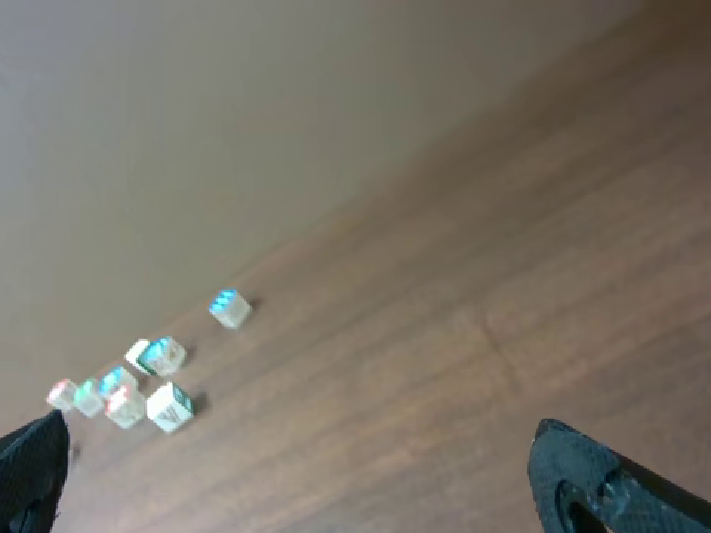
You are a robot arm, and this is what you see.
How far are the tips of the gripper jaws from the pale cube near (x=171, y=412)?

The straight-line distance between the gripper tips and the pale cube near (x=171, y=412) is 0.385 metres.

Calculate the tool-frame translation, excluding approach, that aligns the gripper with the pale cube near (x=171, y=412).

In gripper coordinates, pointing the fingers straight at the pale cube near (x=171, y=412) calls for a shift of 0.121 metres left and 0.239 metres down.

